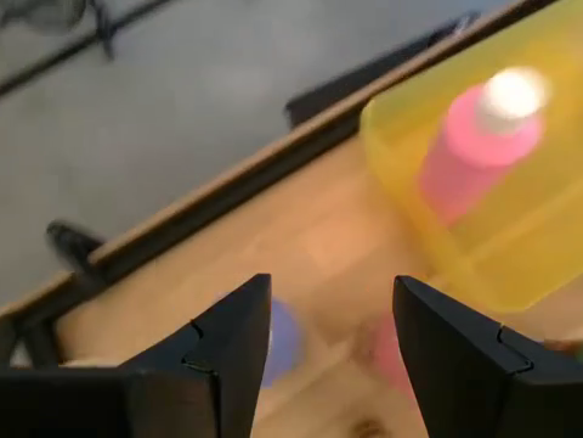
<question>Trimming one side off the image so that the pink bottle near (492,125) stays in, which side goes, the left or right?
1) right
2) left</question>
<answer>2</answer>
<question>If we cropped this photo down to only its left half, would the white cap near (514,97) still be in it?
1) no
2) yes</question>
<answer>1</answer>
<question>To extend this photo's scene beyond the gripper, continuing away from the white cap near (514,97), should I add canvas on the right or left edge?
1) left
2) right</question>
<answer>1</answer>
